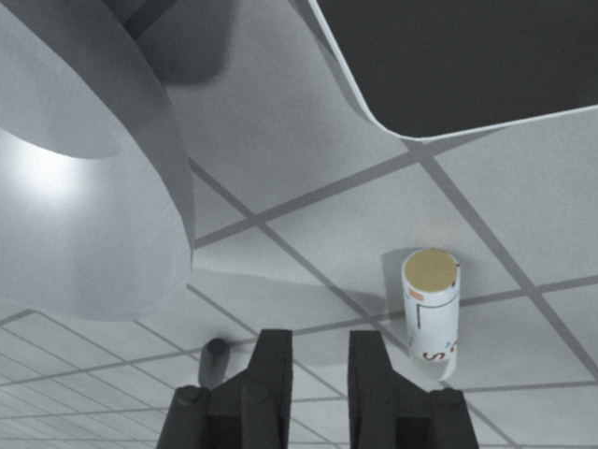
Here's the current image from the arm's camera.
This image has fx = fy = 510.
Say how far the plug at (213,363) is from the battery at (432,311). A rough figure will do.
11 centimeters
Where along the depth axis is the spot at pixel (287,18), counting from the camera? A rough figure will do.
9 centimeters
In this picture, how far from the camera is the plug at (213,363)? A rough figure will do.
21 centimeters
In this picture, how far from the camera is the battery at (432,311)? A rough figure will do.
13 centimeters
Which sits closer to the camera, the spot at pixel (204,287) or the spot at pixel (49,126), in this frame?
the spot at pixel (49,126)
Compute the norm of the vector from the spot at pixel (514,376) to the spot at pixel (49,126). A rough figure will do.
16 centimeters
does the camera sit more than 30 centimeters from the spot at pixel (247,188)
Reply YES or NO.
NO
